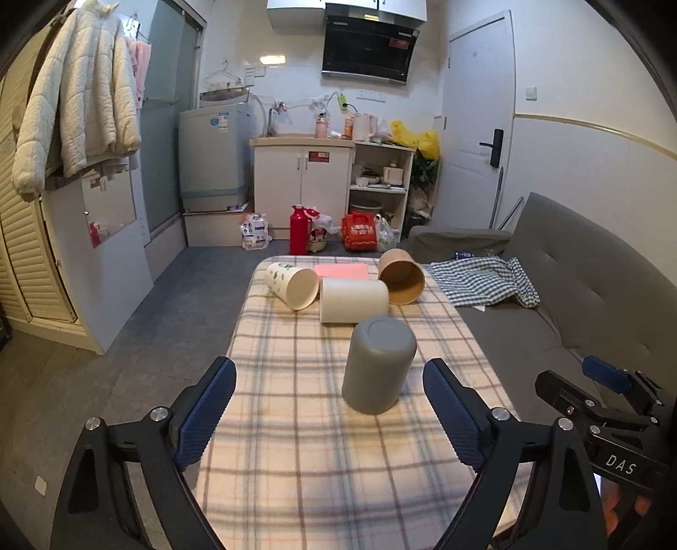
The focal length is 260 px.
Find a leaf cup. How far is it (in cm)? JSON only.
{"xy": [292, 285], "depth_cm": 41.0}
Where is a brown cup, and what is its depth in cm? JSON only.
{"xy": [401, 275], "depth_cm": 52.7}
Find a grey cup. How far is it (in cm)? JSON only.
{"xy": [378, 364], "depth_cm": 23.7}
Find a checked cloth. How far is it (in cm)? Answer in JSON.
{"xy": [295, 456], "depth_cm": 22.7}
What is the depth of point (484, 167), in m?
1.325
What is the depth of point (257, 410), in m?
0.271
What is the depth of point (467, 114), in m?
1.386
